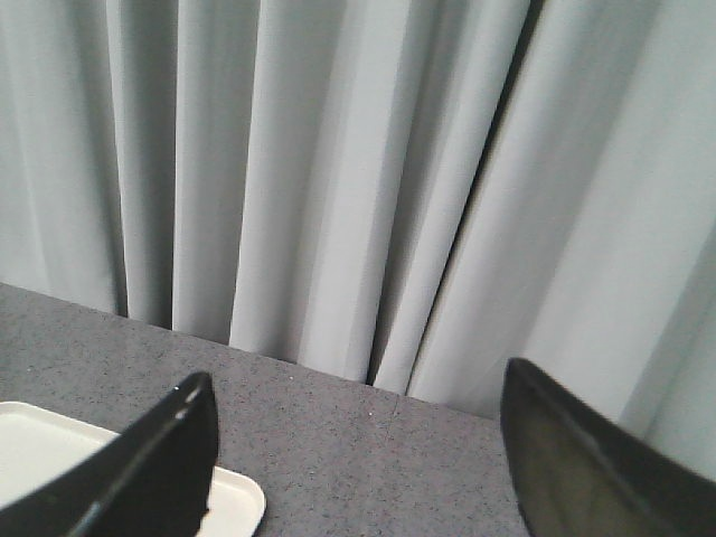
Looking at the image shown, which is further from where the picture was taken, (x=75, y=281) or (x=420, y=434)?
(x=75, y=281)

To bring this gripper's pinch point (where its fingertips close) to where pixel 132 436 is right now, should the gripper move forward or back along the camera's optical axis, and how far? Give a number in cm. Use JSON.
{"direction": "back", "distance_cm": 3.1}

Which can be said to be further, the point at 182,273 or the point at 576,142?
the point at 182,273

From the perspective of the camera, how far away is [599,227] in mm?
594

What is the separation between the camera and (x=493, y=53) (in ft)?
1.704

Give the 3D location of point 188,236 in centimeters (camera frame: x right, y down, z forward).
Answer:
(-20.6, -2.4, 68.5)

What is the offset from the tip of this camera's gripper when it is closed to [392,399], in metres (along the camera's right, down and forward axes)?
(0.042, 0.143, 0.552)

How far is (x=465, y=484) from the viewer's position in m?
0.563

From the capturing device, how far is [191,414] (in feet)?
0.312

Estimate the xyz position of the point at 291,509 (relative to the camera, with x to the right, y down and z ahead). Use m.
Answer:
(-0.057, 0.230, 0.503)

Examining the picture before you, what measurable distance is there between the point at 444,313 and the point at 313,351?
0.184 m

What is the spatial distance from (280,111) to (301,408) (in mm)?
332

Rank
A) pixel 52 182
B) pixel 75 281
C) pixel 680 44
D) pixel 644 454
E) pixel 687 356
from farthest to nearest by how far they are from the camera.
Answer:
pixel 75 281, pixel 52 182, pixel 687 356, pixel 680 44, pixel 644 454

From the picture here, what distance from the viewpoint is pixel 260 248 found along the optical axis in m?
0.657

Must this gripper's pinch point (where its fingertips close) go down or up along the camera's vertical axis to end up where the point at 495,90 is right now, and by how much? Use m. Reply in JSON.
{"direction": "up", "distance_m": 0.192}

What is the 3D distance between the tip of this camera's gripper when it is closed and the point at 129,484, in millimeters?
54

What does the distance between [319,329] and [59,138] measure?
38.3 cm

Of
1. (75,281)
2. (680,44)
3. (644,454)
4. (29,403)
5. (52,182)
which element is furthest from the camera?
(75,281)

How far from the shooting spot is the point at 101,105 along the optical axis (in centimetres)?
66.3

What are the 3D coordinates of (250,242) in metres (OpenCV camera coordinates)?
(-0.124, -0.016, 0.650)

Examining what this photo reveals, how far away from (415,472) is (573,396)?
20.22 inches

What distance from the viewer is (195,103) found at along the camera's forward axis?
0.617 meters

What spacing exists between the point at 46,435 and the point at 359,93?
45.3 centimetres

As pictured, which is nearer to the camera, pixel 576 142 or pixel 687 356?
pixel 576 142

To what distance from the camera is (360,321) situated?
658 mm

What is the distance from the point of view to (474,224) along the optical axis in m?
0.586

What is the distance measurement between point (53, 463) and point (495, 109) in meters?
0.533
